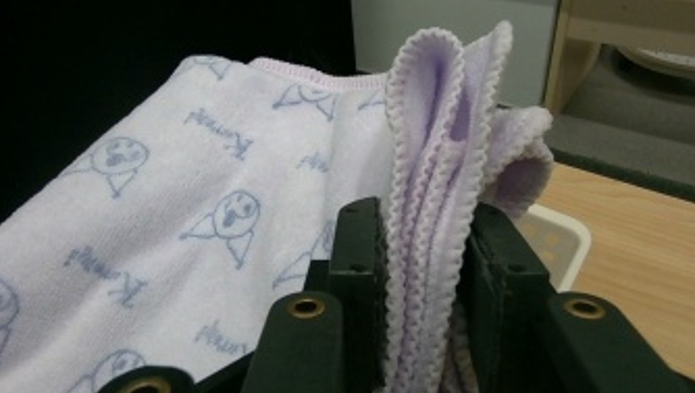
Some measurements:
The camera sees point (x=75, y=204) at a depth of 142 millimetres.
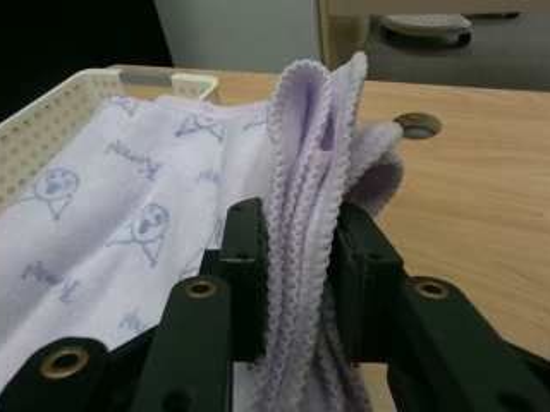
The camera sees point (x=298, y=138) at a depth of 100 millimetres.
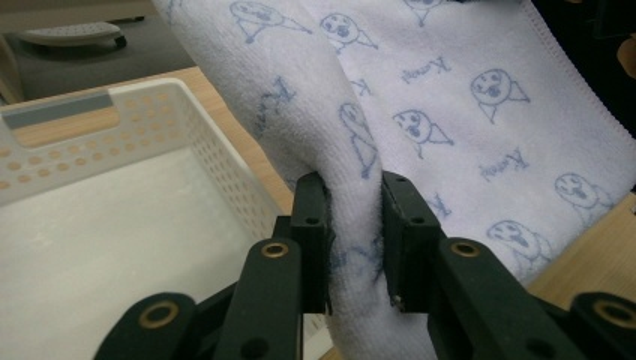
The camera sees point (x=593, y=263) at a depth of 319 millimetres.
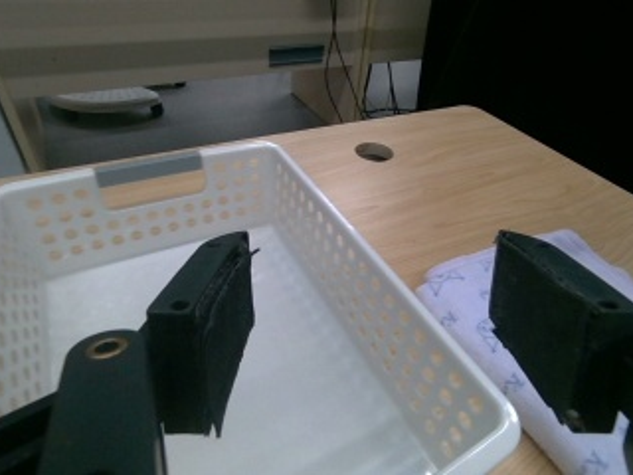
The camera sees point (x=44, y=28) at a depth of 1138 millimetres.
